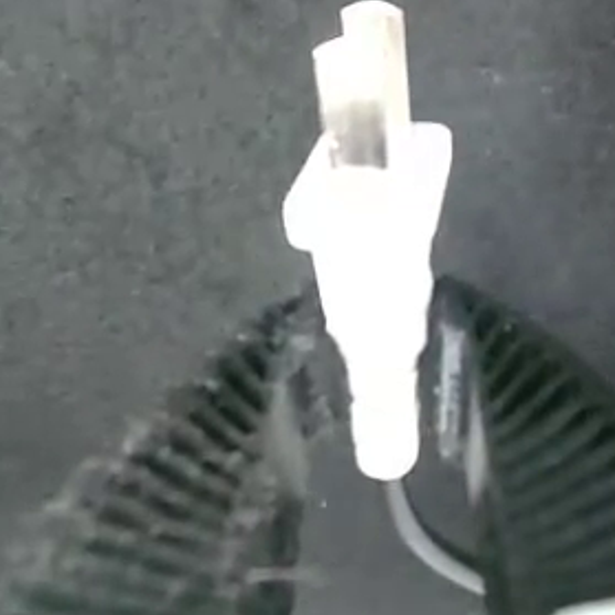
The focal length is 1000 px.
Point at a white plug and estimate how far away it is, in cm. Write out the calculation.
Position in the image: (362, 208)
Edge pixels: (287, 229), (431, 246)
Apparent span = sqrt((431 - 287)^2 + (246 - 229)^2) = 145 px
Real span: about 1.6 cm
Distance from the camera = focal length * real span / apparent span = 1000 * 1.6 / 145 = 11.0 cm
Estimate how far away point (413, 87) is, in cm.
15.7
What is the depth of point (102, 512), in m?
0.090
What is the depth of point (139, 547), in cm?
8.6
